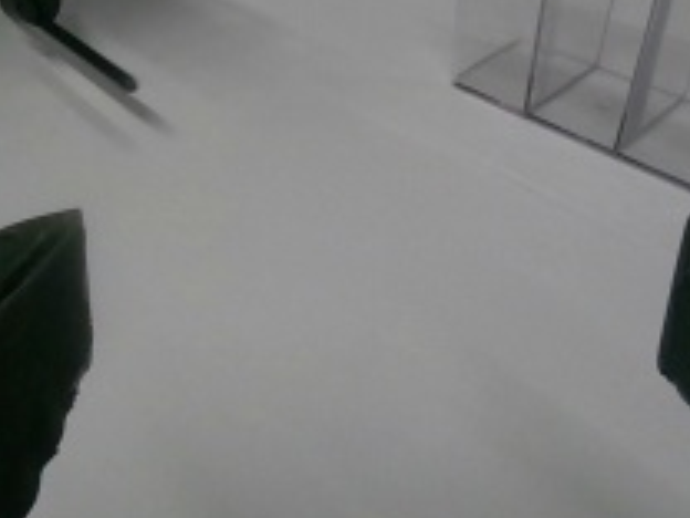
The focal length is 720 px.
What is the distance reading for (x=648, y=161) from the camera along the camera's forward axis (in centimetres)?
28.1

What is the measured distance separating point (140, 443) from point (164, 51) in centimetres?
23.1

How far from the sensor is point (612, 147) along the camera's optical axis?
0.289 metres

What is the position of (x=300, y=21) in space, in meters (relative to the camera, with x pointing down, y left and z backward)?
(-0.129, 0.024, -0.383)

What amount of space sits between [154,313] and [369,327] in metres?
0.071

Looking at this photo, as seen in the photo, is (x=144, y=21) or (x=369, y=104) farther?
(x=144, y=21)

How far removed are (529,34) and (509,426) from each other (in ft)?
0.533

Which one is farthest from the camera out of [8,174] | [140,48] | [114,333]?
[140,48]

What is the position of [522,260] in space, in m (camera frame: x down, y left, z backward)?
(0.000, -0.060, -0.250)

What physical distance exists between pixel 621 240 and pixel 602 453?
8.7 centimetres

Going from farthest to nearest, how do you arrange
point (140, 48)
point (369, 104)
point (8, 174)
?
point (140, 48) → point (369, 104) → point (8, 174)

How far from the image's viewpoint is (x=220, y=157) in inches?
11.64

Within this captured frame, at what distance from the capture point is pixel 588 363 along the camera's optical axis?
0.218 metres

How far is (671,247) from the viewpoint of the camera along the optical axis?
0.253 meters

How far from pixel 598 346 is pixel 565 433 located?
0.110 feet

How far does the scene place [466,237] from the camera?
25.9 centimetres

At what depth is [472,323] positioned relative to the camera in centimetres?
23.0

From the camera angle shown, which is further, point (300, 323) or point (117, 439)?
point (300, 323)

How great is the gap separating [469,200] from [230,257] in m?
0.091

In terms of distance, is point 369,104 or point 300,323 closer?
point 300,323

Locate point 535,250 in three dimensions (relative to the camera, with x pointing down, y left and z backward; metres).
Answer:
(-0.003, -0.065, -0.253)

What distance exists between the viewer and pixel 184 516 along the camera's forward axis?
0.610 feet

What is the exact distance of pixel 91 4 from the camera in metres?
0.407
